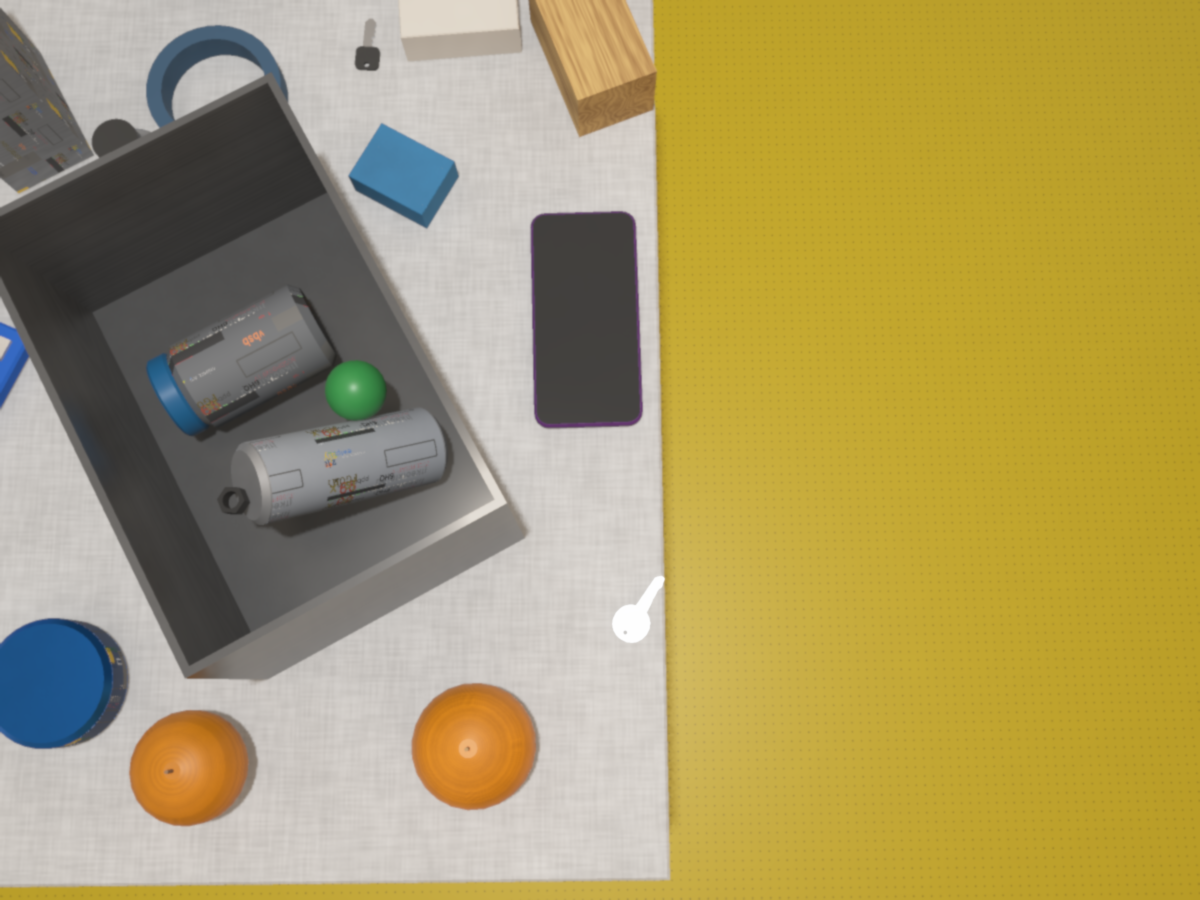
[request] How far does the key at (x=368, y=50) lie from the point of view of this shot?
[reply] about 921 mm
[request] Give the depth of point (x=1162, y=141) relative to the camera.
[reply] about 1784 mm
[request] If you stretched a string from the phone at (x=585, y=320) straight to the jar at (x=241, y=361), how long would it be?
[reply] about 239 mm
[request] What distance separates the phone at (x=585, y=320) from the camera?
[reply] about 876 mm
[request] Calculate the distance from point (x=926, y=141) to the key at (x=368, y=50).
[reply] about 1091 mm
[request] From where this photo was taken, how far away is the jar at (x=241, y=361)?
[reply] about 811 mm
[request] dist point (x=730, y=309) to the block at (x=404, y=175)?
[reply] about 920 mm
